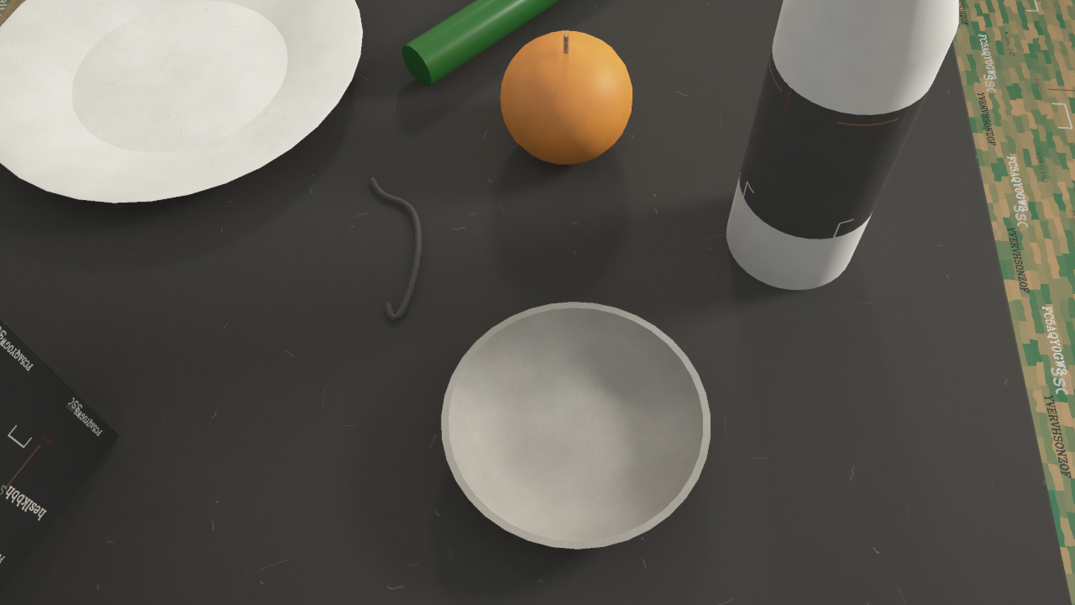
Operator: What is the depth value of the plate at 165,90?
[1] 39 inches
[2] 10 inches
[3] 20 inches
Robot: [3]
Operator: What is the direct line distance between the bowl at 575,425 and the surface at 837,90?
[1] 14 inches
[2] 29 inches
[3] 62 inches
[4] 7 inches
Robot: [4]
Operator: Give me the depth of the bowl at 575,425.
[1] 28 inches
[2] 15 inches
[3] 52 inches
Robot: [2]
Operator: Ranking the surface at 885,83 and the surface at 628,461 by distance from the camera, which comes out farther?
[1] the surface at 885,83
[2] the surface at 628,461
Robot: [2]
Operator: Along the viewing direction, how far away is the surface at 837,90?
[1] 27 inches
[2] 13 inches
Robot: [2]
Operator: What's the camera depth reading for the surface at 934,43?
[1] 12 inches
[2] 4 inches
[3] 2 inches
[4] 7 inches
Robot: [1]
